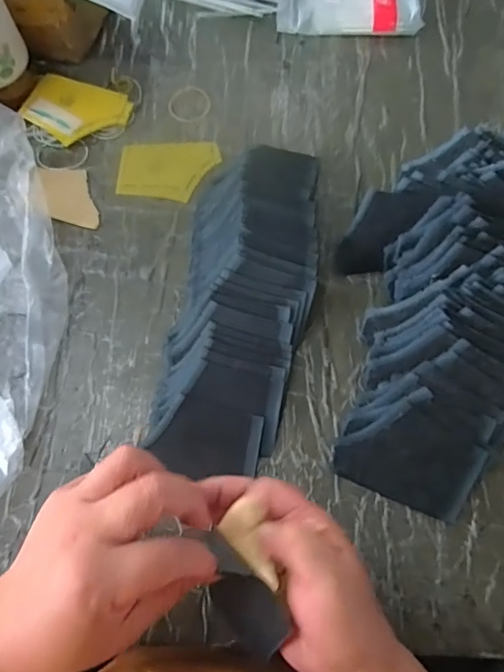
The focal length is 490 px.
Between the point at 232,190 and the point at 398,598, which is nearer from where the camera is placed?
the point at 398,598

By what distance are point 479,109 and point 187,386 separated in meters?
0.436

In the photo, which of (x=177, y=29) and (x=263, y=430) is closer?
(x=263, y=430)

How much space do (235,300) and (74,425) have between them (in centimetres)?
17.6

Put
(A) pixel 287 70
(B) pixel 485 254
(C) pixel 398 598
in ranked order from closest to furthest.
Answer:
(C) pixel 398 598, (B) pixel 485 254, (A) pixel 287 70

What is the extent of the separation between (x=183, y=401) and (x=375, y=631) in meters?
0.214

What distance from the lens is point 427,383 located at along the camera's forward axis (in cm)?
40.3

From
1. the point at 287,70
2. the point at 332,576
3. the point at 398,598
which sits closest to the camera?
the point at 332,576

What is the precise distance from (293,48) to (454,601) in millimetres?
578

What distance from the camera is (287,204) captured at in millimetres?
457

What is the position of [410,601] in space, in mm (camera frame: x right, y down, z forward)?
(116, 195, 374)

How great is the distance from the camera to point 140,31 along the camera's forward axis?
57.8cm

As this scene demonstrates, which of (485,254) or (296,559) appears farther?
(485,254)

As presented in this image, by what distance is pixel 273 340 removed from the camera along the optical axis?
42.8cm

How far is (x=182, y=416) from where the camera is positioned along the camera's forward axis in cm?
41.0

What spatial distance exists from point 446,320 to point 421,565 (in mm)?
187

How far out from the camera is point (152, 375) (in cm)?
43.7

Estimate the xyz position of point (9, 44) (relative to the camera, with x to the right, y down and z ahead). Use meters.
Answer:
(-0.242, -0.291, 0.475)

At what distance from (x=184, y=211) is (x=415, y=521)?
1.154 feet

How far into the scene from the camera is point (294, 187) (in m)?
0.472

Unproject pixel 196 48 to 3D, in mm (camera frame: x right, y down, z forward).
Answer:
(-66, -342, 571)

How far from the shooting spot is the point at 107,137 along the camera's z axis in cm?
52.6

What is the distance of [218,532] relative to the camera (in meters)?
0.299
